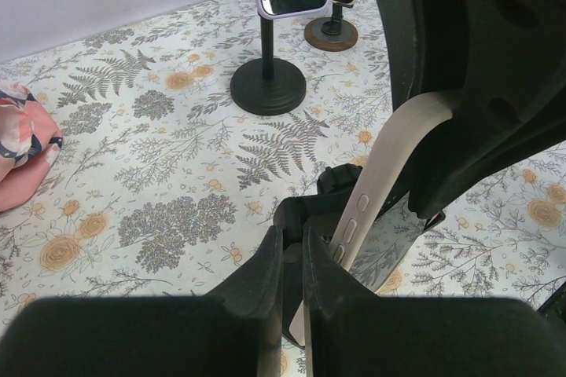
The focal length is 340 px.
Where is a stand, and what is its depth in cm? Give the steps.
Location: (267, 84)
Opposite edges: (249, 61), (306, 87)
Span in the image = sqrt((306 - 249)^2 + (87 - 61)^2) = 63 px
Actual span ≈ 9.6 cm
Depth = focal length * actual span / span in the image = 340 * 9.6 / 63 = 51.8 cm
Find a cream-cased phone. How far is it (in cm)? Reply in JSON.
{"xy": [427, 109], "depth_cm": 9.5}
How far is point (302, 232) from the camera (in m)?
0.145
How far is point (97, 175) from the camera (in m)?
0.413
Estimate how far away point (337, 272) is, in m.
0.094
